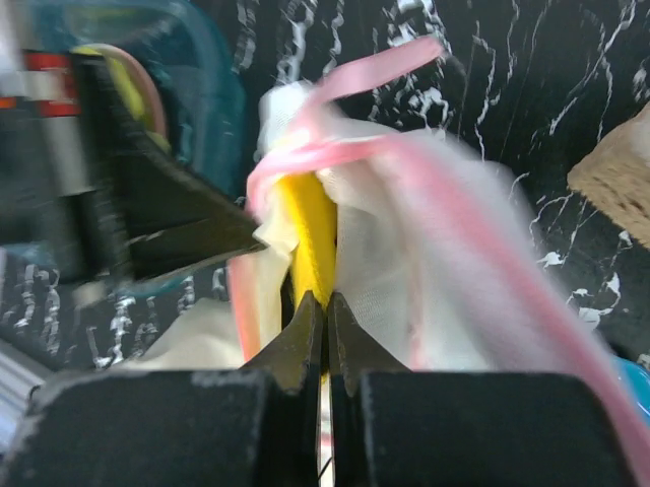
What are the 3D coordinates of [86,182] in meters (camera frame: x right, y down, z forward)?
(-0.093, -0.025, 0.151)

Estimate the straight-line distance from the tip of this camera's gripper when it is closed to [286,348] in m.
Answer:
0.060

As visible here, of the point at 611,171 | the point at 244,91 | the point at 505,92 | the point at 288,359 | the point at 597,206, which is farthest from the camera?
the point at 244,91

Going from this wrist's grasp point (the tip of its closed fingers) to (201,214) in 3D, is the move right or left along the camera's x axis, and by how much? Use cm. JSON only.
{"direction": "left", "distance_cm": 6.3}

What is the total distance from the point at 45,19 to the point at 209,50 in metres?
0.327

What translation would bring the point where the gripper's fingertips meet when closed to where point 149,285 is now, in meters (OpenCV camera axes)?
(-0.086, -0.001, 0.045)

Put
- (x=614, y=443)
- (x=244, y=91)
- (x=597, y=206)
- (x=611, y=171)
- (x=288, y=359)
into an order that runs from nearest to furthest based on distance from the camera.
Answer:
(x=614, y=443) → (x=288, y=359) → (x=611, y=171) → (x=597, y=206) → (x=244, y=91)

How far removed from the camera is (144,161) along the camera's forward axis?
17.4cm

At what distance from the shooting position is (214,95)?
293 mm

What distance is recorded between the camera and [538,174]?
0.285m

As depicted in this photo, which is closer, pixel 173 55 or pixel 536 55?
pixel 536 55

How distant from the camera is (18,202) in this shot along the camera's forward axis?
14.9 cm

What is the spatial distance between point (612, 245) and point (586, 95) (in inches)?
4.10

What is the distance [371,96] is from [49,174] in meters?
0.252

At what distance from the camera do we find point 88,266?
0.549 feet

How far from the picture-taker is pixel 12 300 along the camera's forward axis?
549 millimetres

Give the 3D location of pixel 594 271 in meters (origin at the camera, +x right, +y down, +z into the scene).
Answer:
(0.185, 0.016, 0.274)

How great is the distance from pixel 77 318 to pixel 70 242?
0.412 m

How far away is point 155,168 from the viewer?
0.179 meters

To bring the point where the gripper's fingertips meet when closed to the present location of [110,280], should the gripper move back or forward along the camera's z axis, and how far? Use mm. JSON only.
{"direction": "forward", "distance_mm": 27}

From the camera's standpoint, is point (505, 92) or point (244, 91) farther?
point (244, 91)

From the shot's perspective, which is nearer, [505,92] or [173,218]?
[173,218]

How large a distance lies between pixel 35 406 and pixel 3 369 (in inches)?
27.92

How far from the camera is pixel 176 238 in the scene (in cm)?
19.9

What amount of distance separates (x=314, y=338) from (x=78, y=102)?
0.123 meters

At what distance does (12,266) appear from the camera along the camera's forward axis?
54.5 cm

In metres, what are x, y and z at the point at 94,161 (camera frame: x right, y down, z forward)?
(-0.091, -0.033, 0.152)
